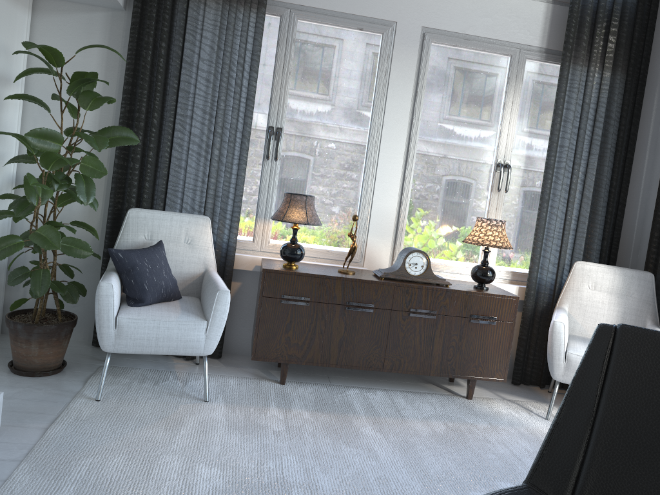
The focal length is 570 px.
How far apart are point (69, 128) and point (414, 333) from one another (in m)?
2.01

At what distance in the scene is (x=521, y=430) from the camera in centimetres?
280

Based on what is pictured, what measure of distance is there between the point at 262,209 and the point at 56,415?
60.4 inches

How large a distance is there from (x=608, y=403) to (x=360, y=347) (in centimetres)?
174

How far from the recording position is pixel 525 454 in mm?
2546

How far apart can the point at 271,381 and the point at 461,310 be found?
1087mm

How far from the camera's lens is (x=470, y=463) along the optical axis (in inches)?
93.3

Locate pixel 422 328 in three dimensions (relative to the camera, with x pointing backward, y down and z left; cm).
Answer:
(-305, 55, -49)

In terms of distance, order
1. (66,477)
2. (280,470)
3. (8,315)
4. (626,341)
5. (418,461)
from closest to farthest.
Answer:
(626,341) → (66,477) → (280,470) → (418,461) → (8,315)

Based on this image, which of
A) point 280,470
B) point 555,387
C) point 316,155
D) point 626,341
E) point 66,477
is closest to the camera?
point 626,341

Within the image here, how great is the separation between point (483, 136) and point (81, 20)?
2.43m

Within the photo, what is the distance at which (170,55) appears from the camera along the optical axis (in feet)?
10.3

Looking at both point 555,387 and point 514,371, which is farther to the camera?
point 514,371

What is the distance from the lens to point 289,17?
10.8 feet

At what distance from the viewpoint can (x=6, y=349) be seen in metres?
3.00

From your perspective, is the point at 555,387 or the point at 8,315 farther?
the point at 555,387

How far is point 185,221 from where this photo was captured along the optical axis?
3.05m

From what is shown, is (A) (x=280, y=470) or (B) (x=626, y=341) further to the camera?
(A) (x=280, y=470)

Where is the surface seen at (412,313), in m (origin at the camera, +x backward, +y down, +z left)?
(-3.03, 0.47, -0.44)

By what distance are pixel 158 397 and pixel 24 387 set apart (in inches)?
23.1

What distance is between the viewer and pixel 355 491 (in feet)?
6.62

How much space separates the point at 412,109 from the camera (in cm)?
345

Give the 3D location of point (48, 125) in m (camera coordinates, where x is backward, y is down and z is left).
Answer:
(-3.18, -0.55, 1.57)
